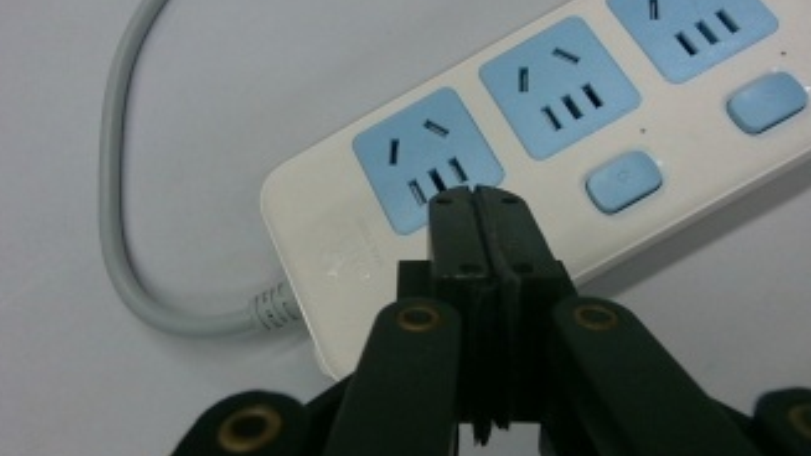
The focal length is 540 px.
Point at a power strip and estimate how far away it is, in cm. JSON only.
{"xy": [598, 120], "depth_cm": 14.7}
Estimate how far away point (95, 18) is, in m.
0.236
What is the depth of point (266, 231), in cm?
19.0
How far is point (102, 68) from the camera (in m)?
0.227
